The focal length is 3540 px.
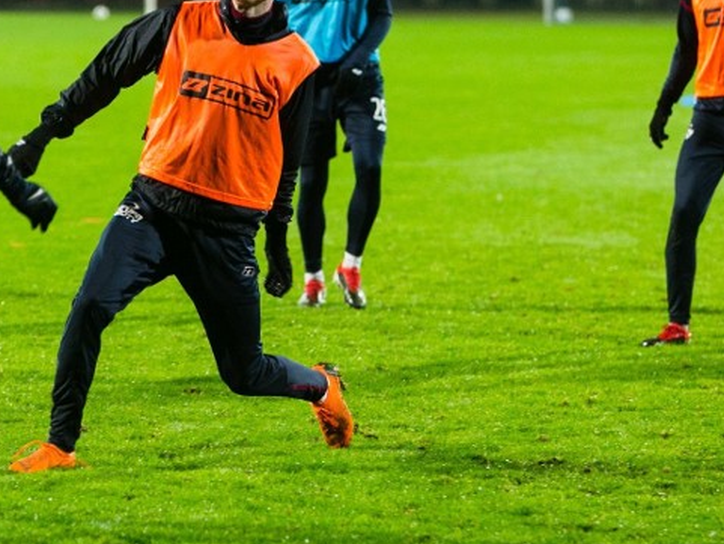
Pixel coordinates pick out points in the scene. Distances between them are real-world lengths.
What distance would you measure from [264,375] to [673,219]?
195 inches

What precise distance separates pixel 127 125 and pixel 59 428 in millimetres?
26042

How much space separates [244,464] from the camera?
40.3 feet

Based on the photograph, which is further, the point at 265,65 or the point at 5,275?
the point at 5,275

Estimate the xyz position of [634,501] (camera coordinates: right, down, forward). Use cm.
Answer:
(87, 73, 1143)

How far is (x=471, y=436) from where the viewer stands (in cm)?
1318

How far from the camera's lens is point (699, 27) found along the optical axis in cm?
1660

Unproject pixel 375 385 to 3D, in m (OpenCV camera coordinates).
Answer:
(0.06, 0.48, 14.95)

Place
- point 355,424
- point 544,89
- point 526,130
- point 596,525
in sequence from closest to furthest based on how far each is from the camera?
point 596,525, point 355,424, point 526,130, point 544,89

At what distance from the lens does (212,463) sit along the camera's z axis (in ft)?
40.4

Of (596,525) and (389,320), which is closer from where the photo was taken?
(596,525)

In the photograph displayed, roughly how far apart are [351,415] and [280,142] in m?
1.80

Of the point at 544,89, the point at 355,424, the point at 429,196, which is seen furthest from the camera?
the point at 544,89

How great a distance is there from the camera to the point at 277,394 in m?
12.4

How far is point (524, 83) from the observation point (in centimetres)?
4727

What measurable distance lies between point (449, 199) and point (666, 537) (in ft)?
54.0

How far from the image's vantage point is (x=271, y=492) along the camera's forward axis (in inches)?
456

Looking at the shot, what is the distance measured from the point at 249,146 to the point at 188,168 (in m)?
0.24

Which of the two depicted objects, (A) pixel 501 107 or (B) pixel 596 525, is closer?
(B) pixel 596 525

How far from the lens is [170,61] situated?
38.5 feet

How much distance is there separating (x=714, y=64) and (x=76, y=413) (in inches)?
215

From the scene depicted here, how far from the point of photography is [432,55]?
186ft

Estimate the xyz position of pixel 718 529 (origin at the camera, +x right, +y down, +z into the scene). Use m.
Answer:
(1.08, 0.78, 10.80)
